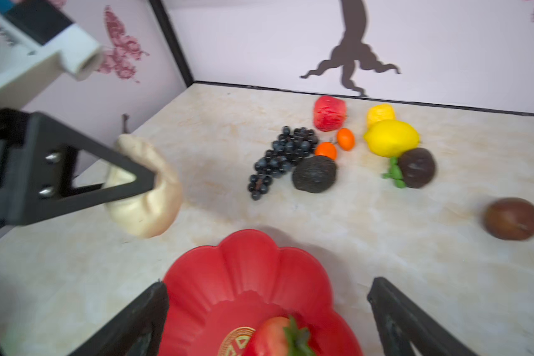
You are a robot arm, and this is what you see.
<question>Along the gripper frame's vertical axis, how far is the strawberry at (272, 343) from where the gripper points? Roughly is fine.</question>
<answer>Down 15 centimetres</answer>
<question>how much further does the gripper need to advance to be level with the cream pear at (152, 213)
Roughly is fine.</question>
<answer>9 centimetres</answer>
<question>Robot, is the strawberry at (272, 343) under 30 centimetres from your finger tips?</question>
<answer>Yes</answer>
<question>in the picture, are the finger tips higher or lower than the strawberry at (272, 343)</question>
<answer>Higher</answer>
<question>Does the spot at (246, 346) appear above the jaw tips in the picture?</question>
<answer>No</answer>
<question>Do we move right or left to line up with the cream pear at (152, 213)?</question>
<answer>Left</answer>
